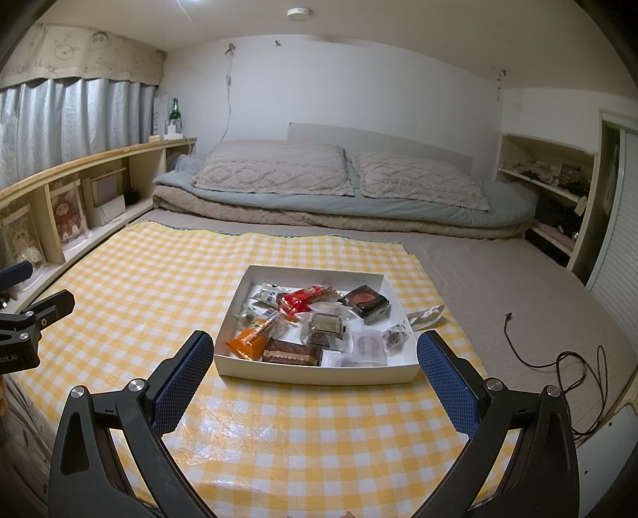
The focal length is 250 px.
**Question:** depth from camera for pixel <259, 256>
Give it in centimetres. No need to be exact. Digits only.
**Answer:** 68

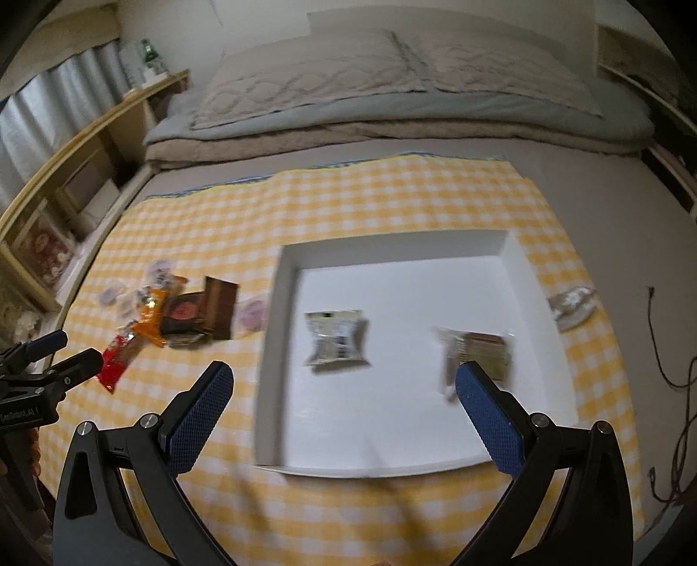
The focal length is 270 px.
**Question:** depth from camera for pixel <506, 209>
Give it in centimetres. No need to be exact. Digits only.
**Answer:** 40

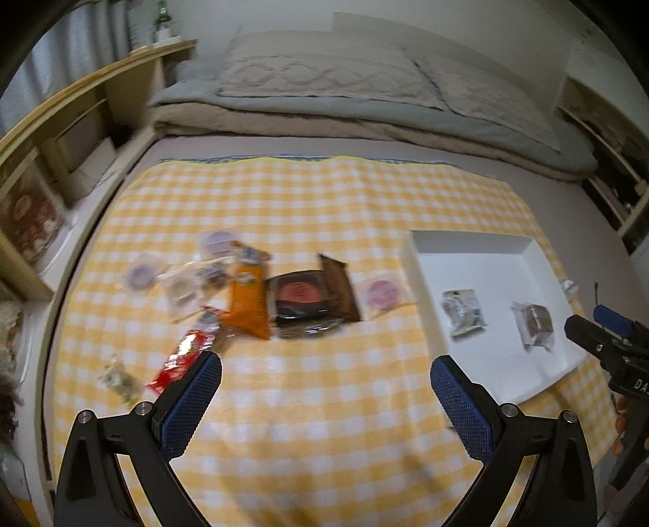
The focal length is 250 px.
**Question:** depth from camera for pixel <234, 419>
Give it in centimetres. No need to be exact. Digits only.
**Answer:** 29

